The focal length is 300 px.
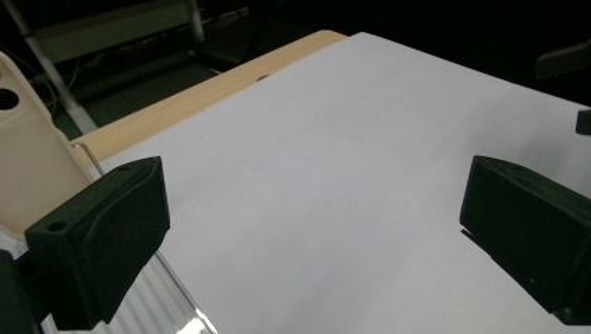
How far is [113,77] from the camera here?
5.594 feet

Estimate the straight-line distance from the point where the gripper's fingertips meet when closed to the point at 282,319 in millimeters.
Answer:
179

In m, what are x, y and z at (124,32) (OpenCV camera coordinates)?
(-0.837, -0.662, 1.475)

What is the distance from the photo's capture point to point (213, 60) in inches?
41.21

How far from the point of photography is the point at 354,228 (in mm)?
302

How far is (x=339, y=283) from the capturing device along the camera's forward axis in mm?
264

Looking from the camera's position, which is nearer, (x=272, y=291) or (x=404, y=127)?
(x=272, y=291)

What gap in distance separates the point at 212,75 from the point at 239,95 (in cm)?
138.2

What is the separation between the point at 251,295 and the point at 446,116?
1.183 feet

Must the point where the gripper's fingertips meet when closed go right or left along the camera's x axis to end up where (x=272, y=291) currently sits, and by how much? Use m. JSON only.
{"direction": "left", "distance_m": 0.029}

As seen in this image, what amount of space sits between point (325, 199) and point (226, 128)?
173 mm

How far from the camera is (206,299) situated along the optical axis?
0.252m

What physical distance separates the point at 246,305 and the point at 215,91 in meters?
0.367

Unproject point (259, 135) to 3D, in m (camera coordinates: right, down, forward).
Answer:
(-0.046, -0.041, 0.399)

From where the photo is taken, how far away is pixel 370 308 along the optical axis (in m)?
0.249

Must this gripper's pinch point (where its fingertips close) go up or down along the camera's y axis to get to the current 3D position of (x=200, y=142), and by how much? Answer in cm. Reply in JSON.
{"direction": "up", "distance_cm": 3.4}

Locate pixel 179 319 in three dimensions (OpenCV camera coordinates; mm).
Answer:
(-93, 122, 241)

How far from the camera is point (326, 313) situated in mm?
246

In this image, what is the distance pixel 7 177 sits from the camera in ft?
0.826

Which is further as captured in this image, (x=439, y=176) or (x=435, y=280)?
(x=439, y=176)

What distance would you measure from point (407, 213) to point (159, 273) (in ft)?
0.809

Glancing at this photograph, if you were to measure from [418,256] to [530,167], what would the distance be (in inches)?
8.08

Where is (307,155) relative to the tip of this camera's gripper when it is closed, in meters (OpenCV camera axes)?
(0.005, -0.017, 0.264)

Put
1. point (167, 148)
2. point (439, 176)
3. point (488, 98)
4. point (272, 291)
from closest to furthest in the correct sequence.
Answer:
point (272, 291) < point (439, 176) < point (167, 148) < point (488, 98)

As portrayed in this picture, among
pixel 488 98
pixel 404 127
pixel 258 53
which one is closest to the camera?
pixel 404 127

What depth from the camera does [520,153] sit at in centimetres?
38.0

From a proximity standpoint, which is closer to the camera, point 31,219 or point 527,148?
point 31,219
